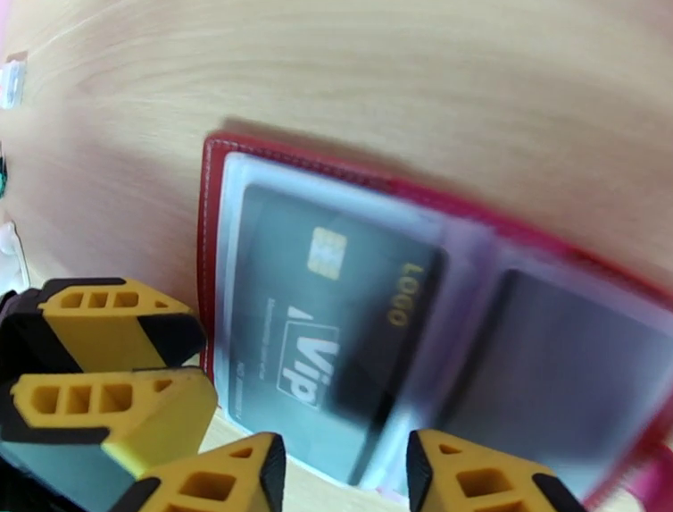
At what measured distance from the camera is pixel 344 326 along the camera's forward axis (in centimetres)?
9.4

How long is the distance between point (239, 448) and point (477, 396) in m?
0.06

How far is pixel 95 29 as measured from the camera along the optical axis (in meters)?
0.13

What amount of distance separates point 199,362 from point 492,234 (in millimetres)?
119

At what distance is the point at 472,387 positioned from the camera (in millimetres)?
85

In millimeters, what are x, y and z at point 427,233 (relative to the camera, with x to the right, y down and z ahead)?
(20, -5, 81)

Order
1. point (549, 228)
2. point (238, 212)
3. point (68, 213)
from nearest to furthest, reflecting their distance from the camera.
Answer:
point (549, 228)
point (238, 212)
point (68, 213)

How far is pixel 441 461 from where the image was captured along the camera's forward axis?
70 millimetres

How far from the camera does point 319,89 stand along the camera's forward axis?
3.52 inches

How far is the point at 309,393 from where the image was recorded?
0.11m

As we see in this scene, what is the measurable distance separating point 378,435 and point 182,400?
57mm

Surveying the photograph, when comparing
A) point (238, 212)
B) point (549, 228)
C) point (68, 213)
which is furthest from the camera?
point (68, 213)

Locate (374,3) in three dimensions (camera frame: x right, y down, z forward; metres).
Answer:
(0.009, -0.062, 0.076)

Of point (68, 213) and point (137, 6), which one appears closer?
point (137, 6)

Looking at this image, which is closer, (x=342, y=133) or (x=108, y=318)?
(x=342, y=133)

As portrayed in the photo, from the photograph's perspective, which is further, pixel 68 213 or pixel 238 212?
pixel 68 213

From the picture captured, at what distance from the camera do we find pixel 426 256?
0.267 feet

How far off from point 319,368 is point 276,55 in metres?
0.09

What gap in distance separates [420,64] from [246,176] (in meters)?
0.06

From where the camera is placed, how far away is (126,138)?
13.1 cm

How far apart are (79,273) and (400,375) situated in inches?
7.70

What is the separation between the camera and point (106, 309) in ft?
0.37

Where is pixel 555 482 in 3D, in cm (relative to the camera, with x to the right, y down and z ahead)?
(4.4, 4.6, 5.4)
